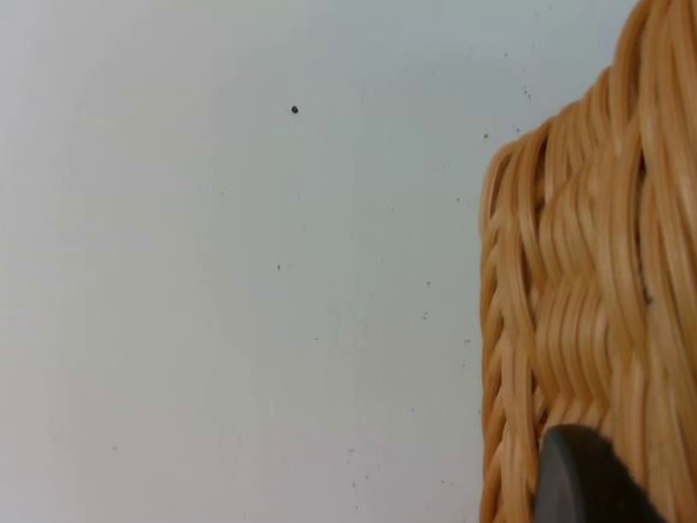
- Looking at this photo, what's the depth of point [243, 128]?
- Depth: 0.243 metres.
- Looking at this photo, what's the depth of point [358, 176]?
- Depth: 0.255 metres.
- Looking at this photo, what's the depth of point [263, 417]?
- Depth: 0.235 metres.
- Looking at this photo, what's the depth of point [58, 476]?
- Depth: 0.214 metres.
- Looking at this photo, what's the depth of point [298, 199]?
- Depth: 0.247 metres.
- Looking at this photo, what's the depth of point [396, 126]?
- Depth: 0.262 metres.
